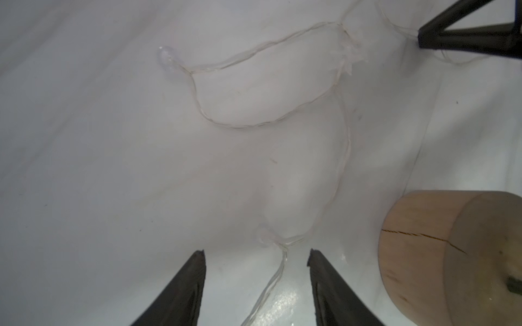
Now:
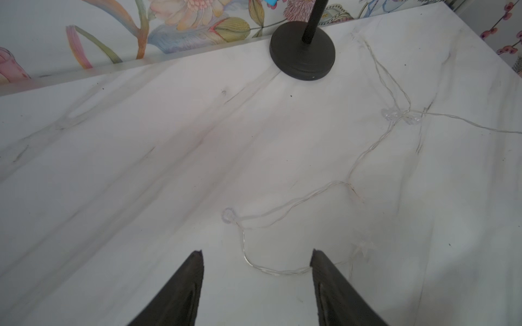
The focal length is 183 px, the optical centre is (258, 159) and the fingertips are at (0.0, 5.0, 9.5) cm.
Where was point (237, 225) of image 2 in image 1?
[182, 69]
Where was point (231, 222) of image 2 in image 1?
[172, 66]
